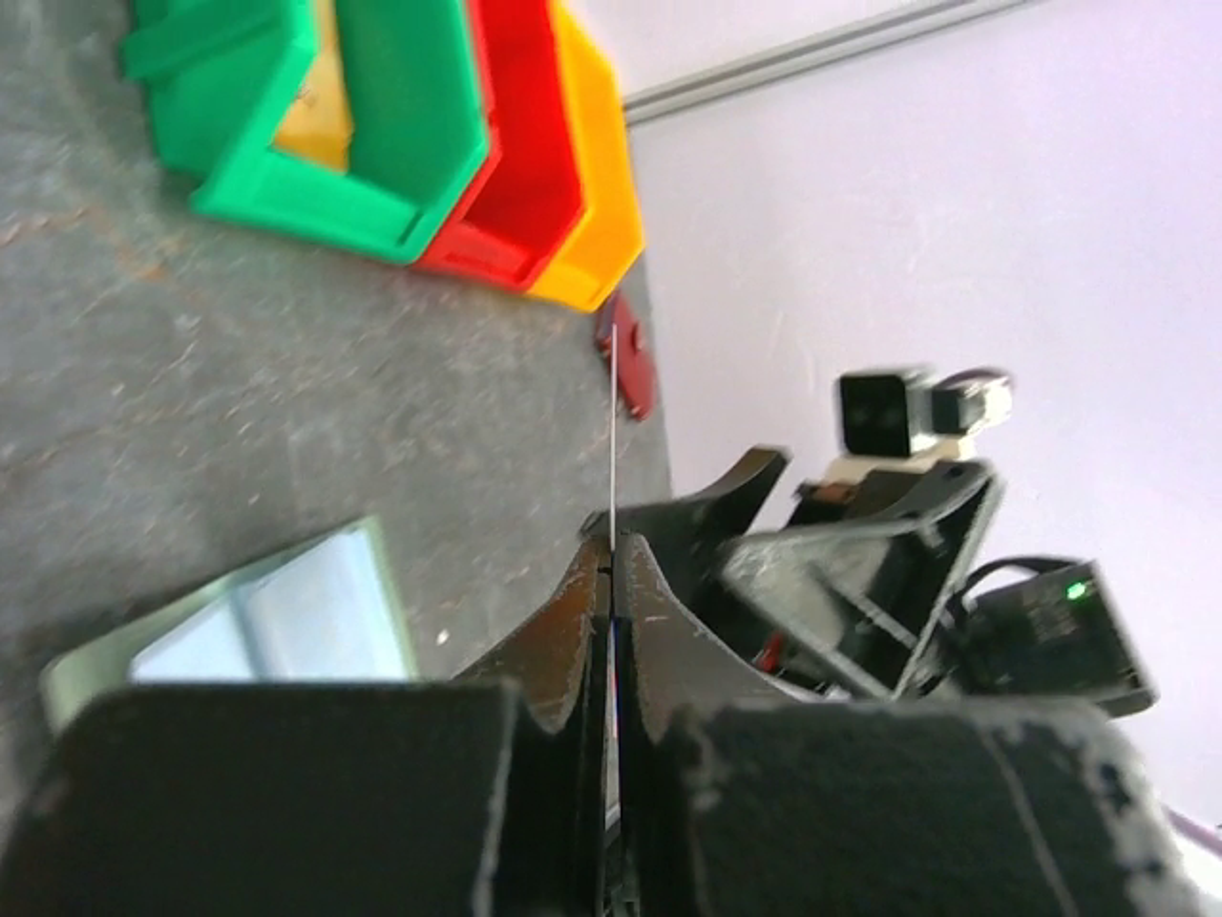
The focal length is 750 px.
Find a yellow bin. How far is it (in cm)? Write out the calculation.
Position in the image: (604, 243)
Edge pixels: (582, 310), (604, 57)
Size in the image = √((604 - 582)² + (310 - 57)²) = 254 px
True size ≈ 17.9 cm
Distance from the camera = focal length · true size / size in the image = 750 · 17.9 / 254 = 52.9 cm
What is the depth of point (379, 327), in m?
0.376
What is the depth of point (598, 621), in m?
0.100
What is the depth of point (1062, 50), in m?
0.764
